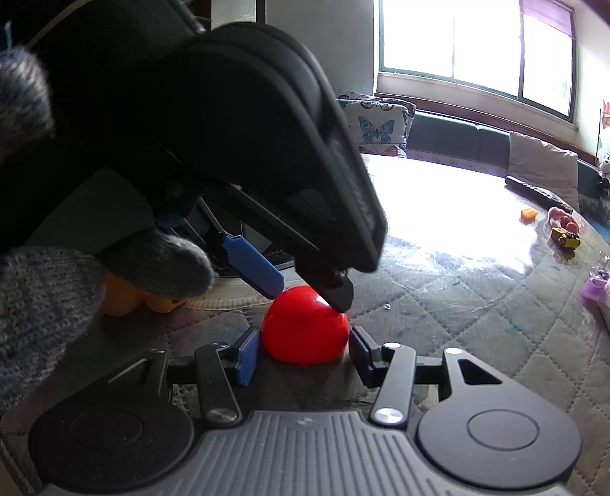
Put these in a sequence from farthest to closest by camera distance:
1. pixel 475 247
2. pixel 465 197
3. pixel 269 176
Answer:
pixel 465 197 > pixel 475 247 > pixel 269 176

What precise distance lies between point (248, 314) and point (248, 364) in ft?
0.302

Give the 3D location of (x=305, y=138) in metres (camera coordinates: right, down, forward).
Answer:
(0.000, -0.025, 0.053)

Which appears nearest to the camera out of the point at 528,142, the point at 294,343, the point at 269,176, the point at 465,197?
the point at 269,176

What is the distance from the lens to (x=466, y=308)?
0.192 m

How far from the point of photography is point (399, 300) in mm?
205

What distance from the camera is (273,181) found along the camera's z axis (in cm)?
6.4

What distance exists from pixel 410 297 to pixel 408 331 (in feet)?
0.119

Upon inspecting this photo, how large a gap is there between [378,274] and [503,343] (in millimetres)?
117

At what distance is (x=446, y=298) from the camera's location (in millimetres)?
203

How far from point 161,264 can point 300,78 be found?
0.216 feet

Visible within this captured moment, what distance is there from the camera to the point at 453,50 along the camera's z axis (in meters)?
1.775

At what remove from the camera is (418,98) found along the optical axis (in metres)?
1.834

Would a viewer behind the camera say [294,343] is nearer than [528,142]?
Yes

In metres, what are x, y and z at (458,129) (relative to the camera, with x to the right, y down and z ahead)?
(1.002, -0.872, 1.505)

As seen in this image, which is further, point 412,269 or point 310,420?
point 412,269

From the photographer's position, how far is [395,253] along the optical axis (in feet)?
0.843

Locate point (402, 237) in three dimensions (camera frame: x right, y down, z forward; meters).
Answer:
(0.102, -0.027, 0.282)

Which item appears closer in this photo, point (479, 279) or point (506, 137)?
point (479, 279)

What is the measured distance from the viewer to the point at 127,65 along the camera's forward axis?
1.61 inches

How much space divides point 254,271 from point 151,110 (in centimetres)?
12.1

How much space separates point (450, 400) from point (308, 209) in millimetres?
62

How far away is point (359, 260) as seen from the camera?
93mm
